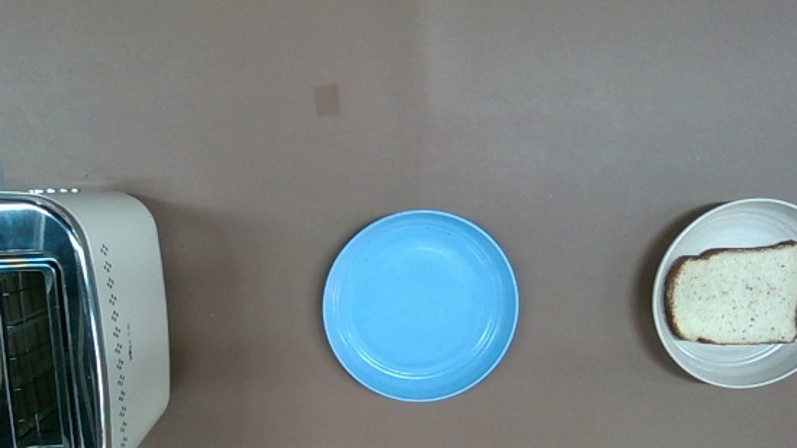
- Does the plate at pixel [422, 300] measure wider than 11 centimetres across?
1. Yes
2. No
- 1.
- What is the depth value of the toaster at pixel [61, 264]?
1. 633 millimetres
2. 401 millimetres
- 2.
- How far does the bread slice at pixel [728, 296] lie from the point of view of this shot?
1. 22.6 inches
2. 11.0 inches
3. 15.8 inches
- 1.
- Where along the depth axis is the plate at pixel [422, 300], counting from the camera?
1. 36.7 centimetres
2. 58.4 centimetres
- 2.
